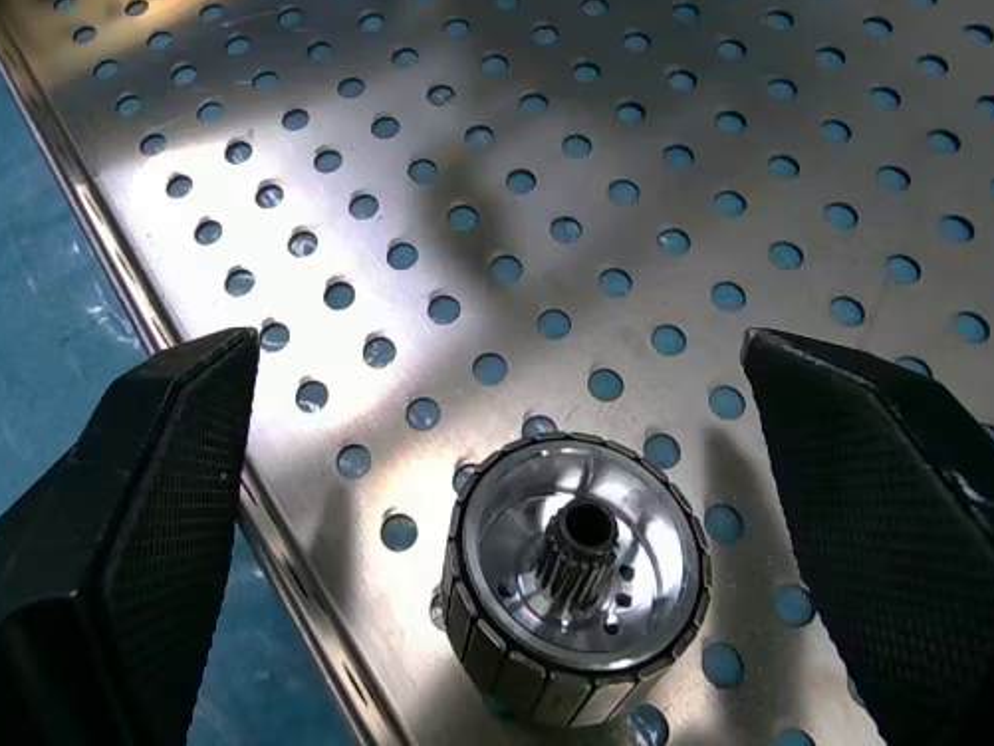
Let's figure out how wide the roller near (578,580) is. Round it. I'd put it at 4 centimetres.
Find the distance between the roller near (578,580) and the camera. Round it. 10 centimetres or so.
